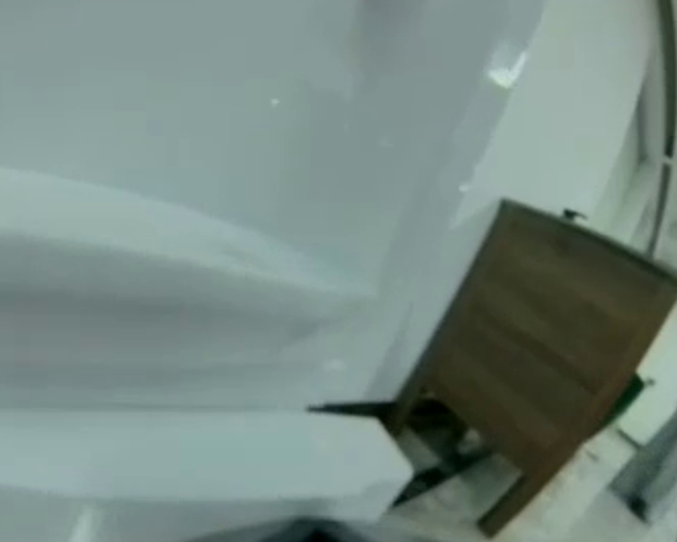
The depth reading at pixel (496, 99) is 13.4 cm.
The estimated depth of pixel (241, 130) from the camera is 10.3 cm.
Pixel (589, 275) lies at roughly 60.7 cm from the camera.
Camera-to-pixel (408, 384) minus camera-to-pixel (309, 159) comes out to 72.8 cm.
